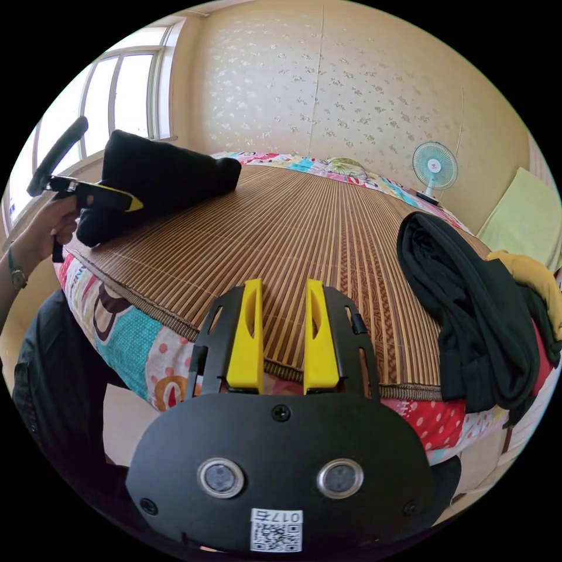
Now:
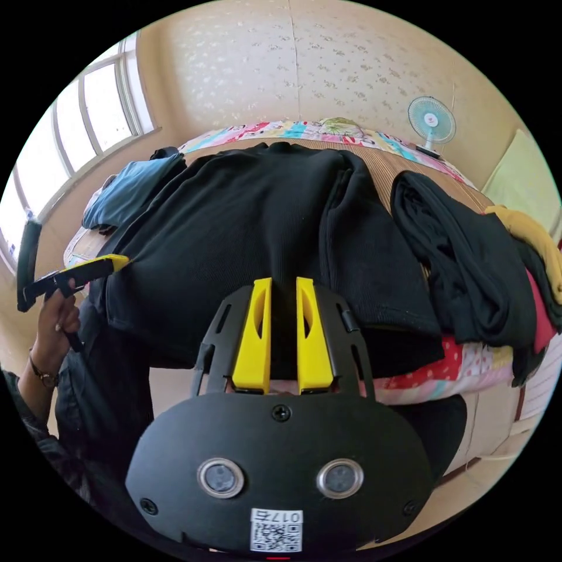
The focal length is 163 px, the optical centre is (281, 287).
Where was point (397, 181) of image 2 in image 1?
[405, 222]
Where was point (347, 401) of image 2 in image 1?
on the gripper
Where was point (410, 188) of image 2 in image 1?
[419, 231]
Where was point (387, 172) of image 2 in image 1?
[391, 214]
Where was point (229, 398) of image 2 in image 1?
on the gripper
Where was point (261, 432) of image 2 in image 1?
on the gripper
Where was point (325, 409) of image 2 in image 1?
on the gripper
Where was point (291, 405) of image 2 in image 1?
on the gripper
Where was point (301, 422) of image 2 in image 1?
on the gripper
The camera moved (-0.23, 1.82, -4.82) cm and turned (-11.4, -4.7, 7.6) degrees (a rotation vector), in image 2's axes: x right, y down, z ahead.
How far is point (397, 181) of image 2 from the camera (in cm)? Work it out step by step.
In image 1: (405, 222)
Lens distortion: too large to triangulate
Depth ≈ 24.2 cm
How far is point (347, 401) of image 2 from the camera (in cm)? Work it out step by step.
In image 1: it moves with the camera, so can't triangulate
Depth ≈ 4.6 cm
